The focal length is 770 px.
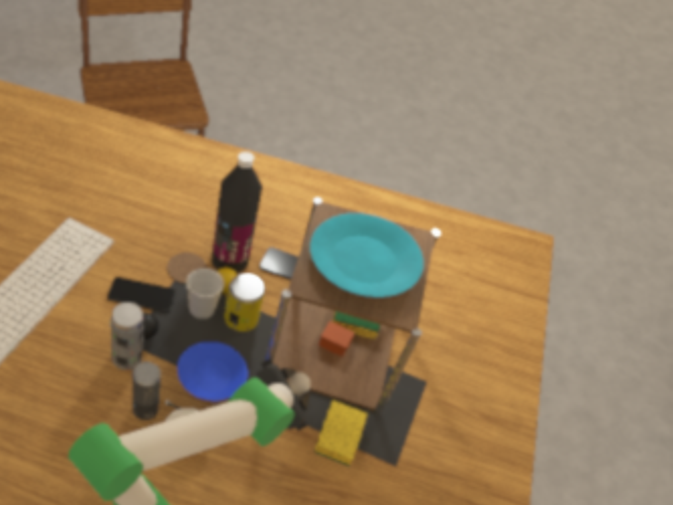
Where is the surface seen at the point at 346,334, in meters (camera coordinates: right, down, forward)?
(0.018, 0.174, 1.643)

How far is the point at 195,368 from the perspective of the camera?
1546 mm

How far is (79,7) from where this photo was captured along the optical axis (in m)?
2.700

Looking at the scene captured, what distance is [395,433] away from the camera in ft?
5.101

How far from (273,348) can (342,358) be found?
0.201m

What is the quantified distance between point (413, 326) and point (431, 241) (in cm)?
22.0

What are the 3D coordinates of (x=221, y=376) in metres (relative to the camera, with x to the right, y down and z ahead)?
(-0.232, 0.256, 1.547)

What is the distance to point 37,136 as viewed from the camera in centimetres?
193.0

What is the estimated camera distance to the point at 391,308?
1413mm

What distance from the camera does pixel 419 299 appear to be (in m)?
1.440

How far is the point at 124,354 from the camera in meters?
1.465

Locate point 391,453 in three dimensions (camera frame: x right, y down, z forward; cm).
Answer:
(10.2, 39.1, 152.1)

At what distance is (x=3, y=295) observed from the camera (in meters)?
1.550

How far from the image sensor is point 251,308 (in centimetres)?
158.3
